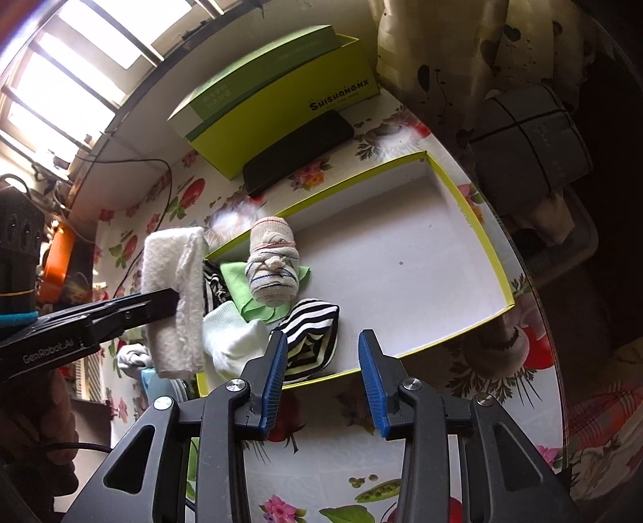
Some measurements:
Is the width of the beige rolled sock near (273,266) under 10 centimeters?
yes
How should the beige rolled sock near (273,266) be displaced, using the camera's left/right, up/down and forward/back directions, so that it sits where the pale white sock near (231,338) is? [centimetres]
left by 4.0 centimeters, down by 6.3 centimeters, forward by 0.5 centimeters
